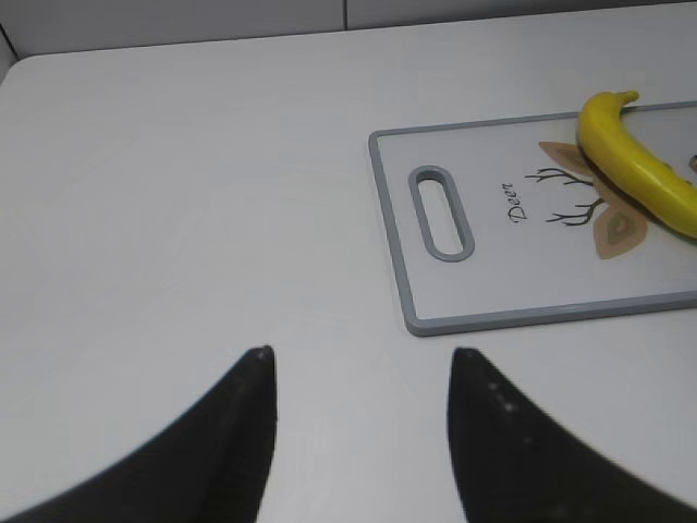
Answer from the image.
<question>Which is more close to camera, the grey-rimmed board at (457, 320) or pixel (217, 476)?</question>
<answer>pixel (217, 476)</answer>
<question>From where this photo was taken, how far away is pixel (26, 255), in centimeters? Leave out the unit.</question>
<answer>43.9</answer>
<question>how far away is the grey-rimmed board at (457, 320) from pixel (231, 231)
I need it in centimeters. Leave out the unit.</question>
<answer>20.1</answer>
